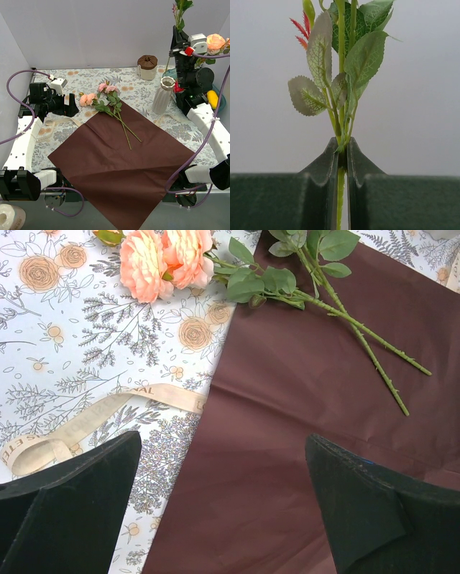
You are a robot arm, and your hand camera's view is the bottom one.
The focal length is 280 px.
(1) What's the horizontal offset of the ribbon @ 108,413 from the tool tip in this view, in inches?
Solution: 5.2 in to the left
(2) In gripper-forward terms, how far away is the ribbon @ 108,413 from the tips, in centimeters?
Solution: 11.6 cm
